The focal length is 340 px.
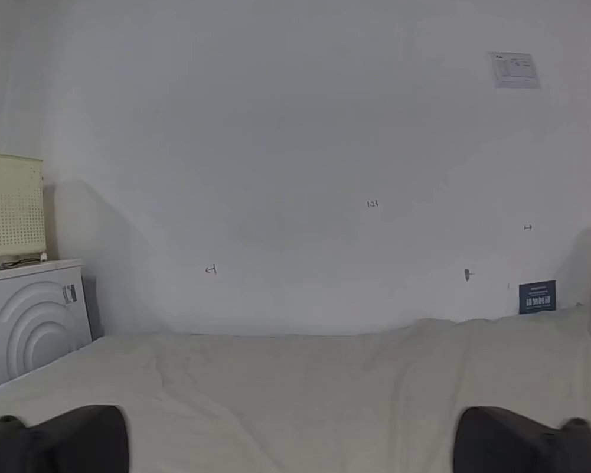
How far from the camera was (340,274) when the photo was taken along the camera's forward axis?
1.218 m

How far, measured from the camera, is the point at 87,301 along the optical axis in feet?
4.707

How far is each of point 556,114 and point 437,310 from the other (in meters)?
0.951

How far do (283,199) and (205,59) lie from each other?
71.6cm

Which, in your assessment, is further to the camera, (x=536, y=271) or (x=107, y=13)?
(x=107, y=13)

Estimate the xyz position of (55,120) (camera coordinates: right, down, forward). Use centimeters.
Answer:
(-129.8, -64.7, 146.0)

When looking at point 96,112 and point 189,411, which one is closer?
point 189,411

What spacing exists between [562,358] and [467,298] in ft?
1.661

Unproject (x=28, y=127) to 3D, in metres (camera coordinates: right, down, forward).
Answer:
(-1.559, -0.665, 1.506)

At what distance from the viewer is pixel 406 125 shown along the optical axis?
117.1 cm

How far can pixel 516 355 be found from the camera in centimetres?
72.9

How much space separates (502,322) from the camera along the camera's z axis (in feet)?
3.324

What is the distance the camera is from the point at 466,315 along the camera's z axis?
1139 mm

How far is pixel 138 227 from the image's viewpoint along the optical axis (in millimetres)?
1367

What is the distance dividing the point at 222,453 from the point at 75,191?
147.9cm

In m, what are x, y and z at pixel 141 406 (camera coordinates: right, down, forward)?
(-0.345, 0.382, 0.643)

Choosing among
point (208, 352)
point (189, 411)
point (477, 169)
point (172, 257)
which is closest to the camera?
point (189, 411)

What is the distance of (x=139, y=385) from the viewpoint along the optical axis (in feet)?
2.448

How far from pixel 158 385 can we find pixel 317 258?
710 mm

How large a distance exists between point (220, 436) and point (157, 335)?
30.45 inches

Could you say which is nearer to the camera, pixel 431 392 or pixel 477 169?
pixel 431 392

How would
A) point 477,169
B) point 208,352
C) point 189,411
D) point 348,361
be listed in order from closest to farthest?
point 189,411
point 348,361
point 208,352
point 477,169

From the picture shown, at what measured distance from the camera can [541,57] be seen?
105.3 cm
